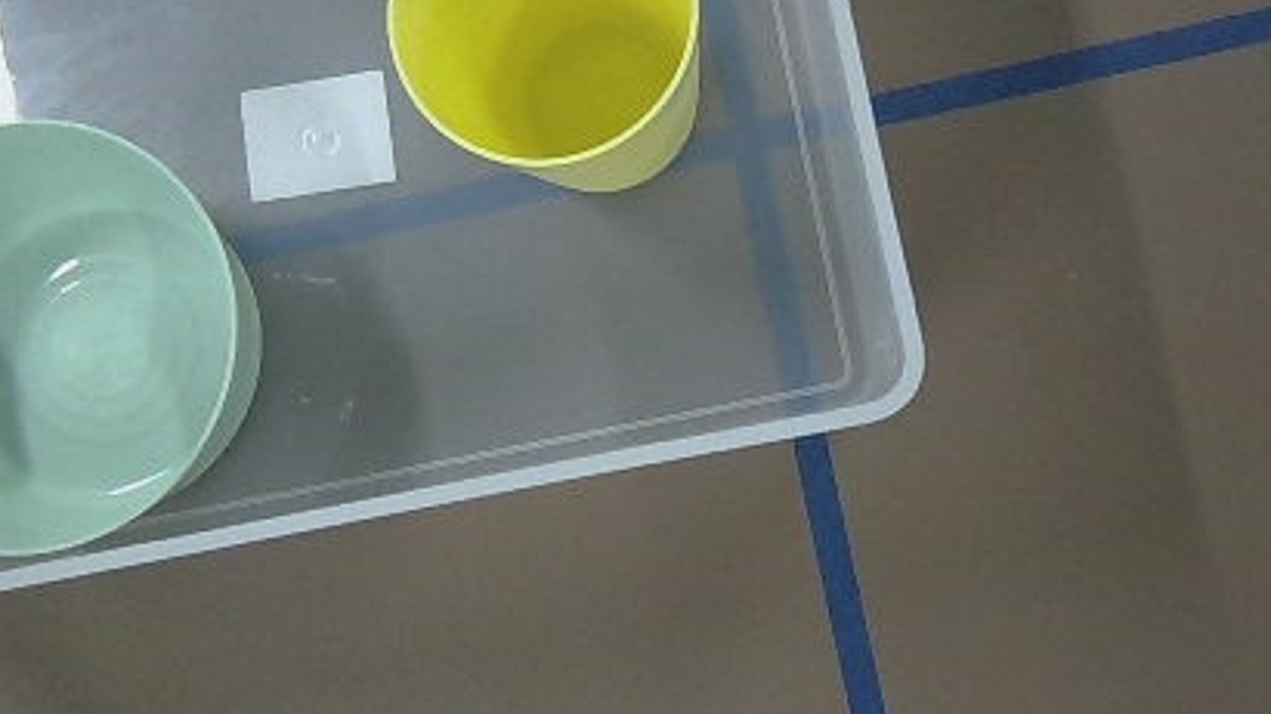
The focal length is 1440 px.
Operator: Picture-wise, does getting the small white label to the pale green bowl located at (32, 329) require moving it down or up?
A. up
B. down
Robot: B
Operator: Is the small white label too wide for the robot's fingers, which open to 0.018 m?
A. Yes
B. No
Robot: A
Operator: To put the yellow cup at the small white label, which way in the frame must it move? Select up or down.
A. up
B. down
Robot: B
